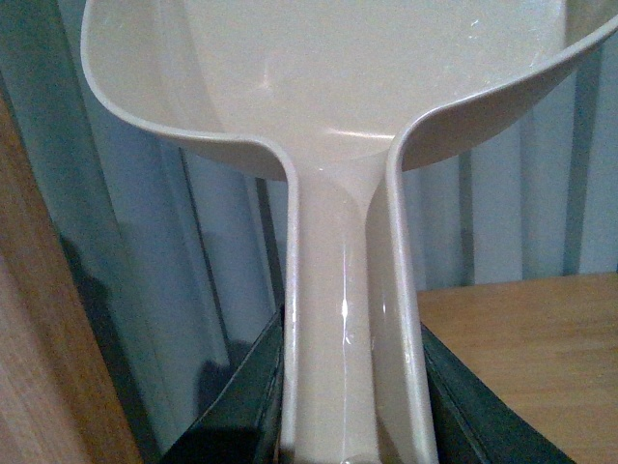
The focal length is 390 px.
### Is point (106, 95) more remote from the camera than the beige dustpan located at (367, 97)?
no

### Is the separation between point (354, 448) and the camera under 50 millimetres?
no

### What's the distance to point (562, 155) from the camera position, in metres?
approximately 0.630 metres

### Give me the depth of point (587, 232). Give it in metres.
approximately 0.655 metres

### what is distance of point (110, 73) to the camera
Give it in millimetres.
approximately 157 millimetres

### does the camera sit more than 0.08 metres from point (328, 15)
yes

